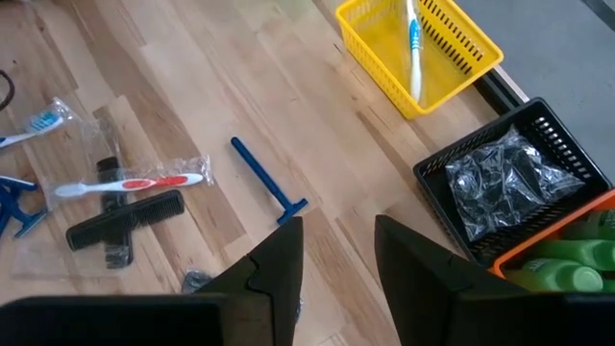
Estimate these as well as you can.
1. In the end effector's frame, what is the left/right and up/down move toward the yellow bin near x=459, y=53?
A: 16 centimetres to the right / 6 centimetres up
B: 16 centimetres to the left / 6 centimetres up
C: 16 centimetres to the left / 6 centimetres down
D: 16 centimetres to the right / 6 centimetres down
A
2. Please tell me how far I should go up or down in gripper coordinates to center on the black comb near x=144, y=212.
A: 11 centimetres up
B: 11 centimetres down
B
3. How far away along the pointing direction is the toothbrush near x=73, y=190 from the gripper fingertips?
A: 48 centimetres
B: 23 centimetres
B
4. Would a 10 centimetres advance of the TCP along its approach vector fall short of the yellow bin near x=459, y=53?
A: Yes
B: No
A
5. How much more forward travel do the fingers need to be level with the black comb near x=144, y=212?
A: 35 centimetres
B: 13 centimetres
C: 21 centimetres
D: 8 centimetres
C
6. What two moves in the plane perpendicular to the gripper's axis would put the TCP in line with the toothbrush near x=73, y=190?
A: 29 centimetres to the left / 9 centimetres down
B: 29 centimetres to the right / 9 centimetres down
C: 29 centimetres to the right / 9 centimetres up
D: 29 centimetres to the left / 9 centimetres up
A
